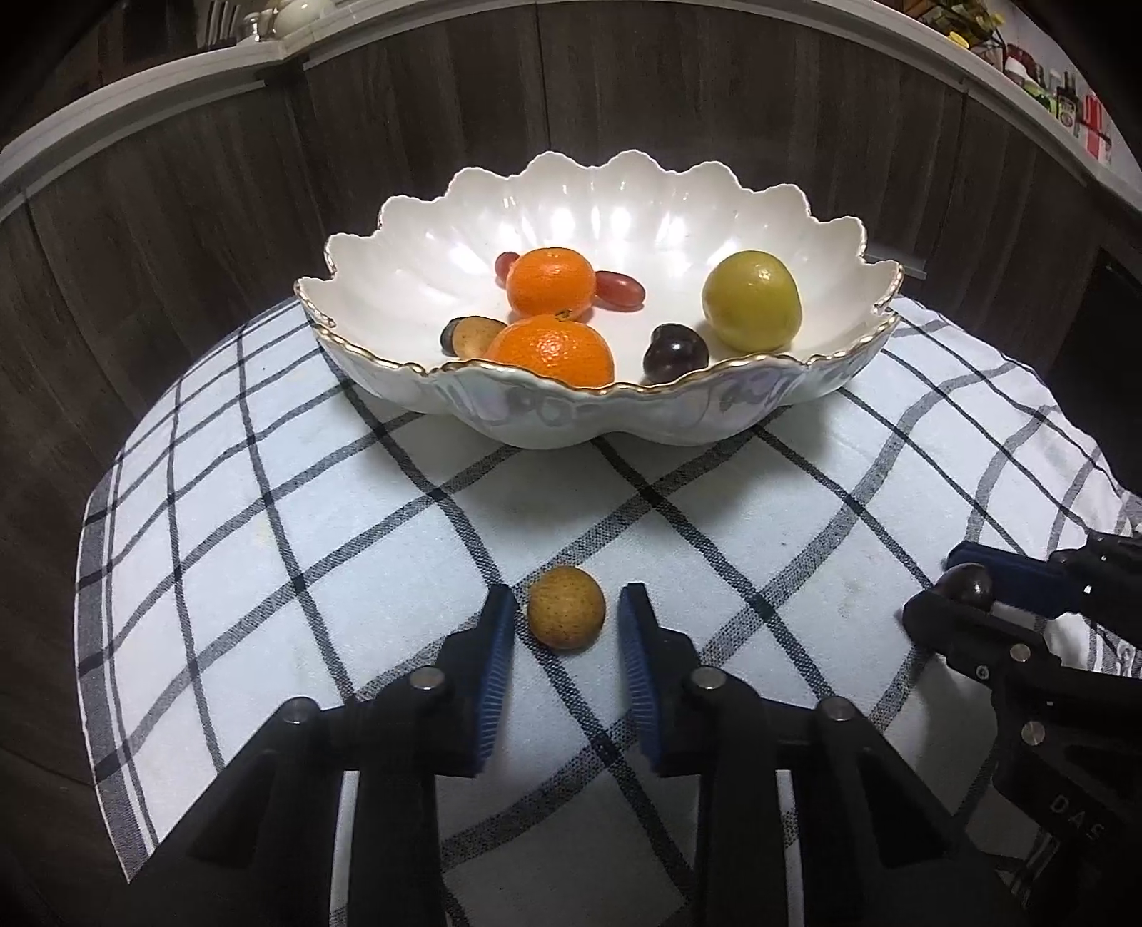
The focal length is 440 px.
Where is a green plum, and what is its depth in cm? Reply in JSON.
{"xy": [750, 300], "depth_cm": 16.1}
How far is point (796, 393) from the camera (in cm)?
12.3
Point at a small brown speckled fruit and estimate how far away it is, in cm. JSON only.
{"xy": [566, 617], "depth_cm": 11.2}
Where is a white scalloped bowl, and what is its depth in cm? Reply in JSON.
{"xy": [400, 300], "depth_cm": 21.4}
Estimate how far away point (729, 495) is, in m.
0.151
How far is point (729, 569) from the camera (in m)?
0.133
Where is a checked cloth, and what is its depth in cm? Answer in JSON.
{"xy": [286, 528], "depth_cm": 15.2}
